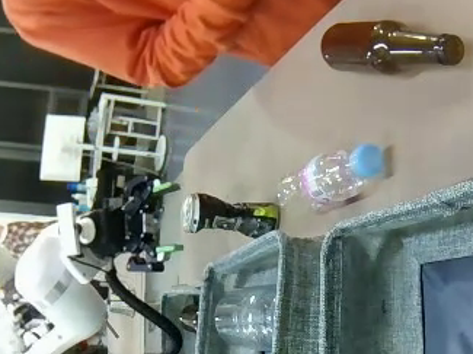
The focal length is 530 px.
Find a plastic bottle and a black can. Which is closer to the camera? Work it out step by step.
Plastic bottle: at (332, 179), depth ≈ 53.2 cm
Black can: at (205, 210), depth ≈ 70.0 cm
Depths: 53.2 < 70.0
Closer to the camera: plastic bottle
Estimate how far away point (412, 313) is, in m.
0.449
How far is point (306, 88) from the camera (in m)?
0.691
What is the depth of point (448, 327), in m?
0.414
